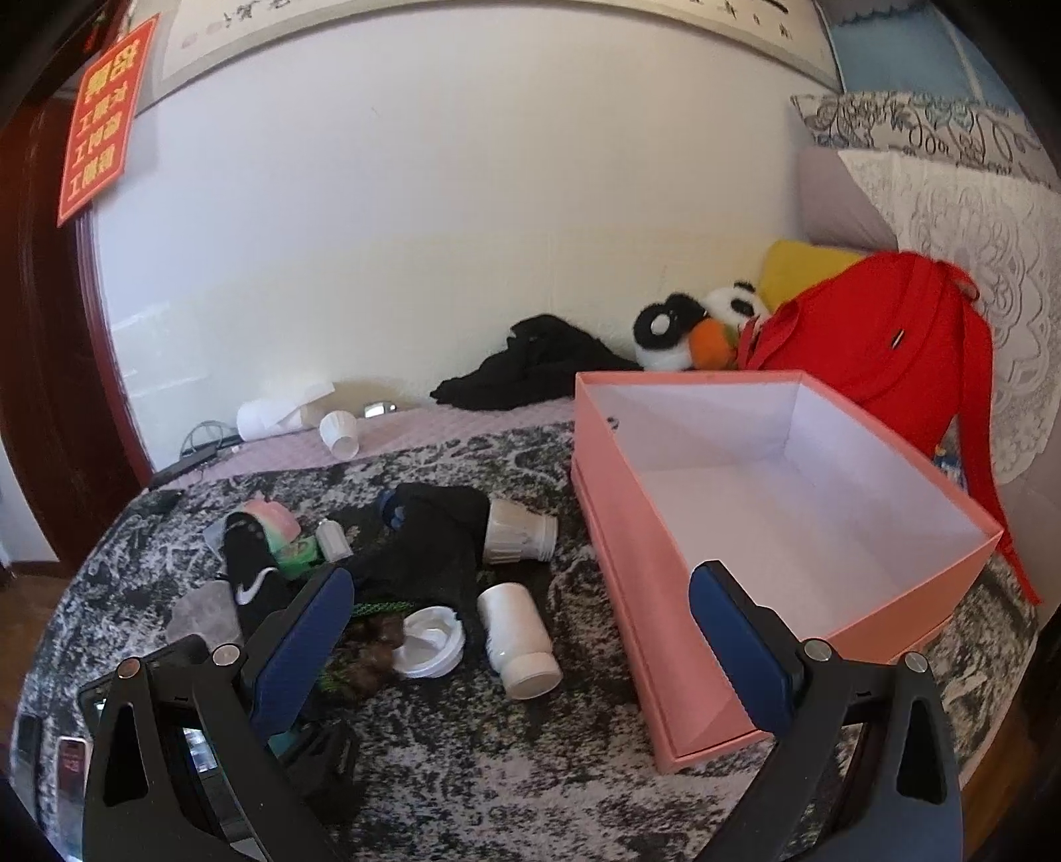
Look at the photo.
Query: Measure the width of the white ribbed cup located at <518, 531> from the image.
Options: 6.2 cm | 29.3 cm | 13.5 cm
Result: 6.2 cm
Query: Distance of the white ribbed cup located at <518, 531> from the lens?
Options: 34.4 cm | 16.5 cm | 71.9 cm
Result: 34.4 cm
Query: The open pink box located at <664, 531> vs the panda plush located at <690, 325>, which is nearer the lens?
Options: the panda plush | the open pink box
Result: the open pink box
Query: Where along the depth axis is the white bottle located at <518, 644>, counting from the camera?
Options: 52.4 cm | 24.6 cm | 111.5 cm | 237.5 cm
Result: 24.6 cm
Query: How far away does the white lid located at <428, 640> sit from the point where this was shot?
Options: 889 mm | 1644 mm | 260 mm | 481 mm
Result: 260 mm
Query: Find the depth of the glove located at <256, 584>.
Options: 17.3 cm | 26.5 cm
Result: 26.5 cm
